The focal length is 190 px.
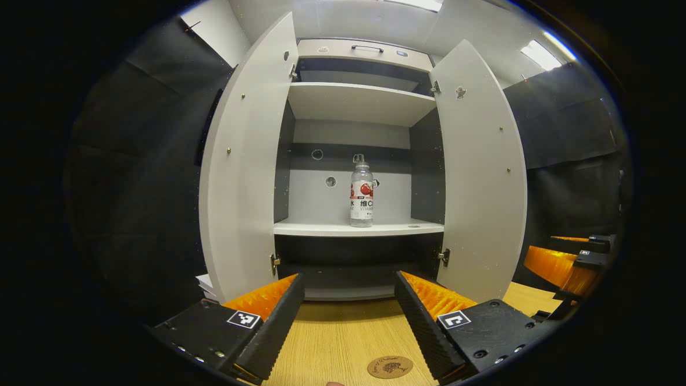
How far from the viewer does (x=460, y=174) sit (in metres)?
0.39

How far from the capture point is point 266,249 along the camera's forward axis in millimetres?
333

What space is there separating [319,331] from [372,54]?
3.153 feet

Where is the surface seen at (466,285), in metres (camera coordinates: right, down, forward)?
(0.287, 0.249, 0.315)

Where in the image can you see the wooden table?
(341,335)

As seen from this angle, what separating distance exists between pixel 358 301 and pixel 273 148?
59.5 centimetres

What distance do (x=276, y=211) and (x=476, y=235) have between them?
512mm

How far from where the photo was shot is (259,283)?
266mm

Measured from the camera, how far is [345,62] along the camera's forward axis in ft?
1.58

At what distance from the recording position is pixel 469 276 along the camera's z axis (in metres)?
0.31

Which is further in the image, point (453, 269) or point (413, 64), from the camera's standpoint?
point (413, 64)

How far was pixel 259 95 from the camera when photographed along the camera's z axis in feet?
0.83

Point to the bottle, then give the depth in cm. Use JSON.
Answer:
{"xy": [361, 194], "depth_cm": 46.5}

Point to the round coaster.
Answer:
[390,366]

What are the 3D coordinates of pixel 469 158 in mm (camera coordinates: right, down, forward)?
(291, -92, 352)

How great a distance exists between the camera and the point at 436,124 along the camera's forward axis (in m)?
0.49

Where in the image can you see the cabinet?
(357, 50)

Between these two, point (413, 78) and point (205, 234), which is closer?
point (205, 234)

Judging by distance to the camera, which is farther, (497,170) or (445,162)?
(445,162)

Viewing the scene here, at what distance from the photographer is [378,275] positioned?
546 mm

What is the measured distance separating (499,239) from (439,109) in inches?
17.33
